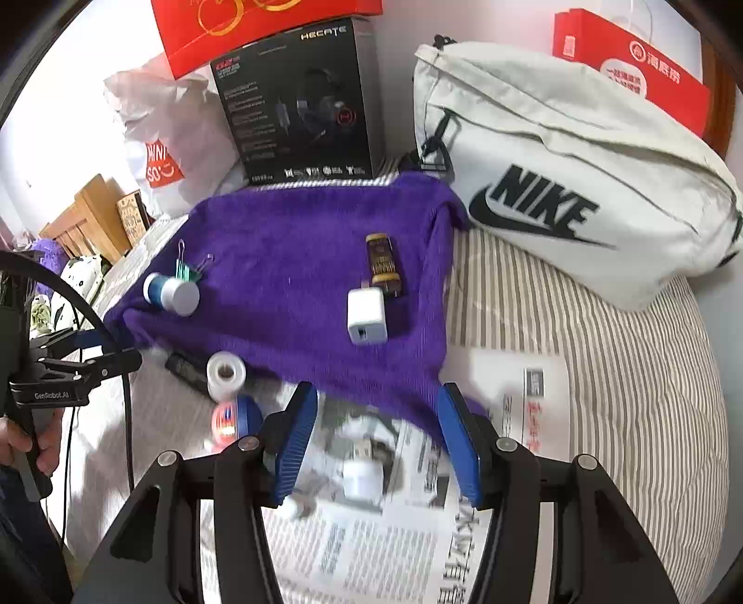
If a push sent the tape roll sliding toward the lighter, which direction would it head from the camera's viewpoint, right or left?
right
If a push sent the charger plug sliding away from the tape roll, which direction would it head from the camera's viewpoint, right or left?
right
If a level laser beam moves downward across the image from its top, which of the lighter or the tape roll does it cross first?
the lighter
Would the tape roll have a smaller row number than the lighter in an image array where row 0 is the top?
no
